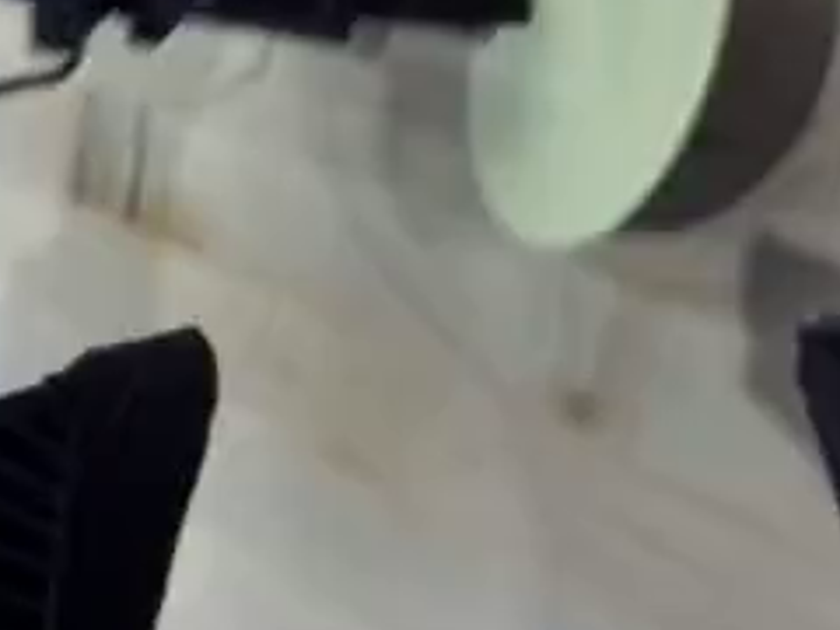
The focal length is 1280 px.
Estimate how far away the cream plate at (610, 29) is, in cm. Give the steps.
Actual span ≈ 8.2 cm
Opposite edges: (535, 6), (819, 91)
Span in pixels = √((819 − 535)² + (91 − 6)²) = 296 px
Distance = focal length × actual span / span in pixels = 1280 × 8.2 / 296 = 35.5 cm
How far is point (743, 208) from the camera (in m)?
0.343
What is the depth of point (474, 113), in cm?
37.9
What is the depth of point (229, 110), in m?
0.447
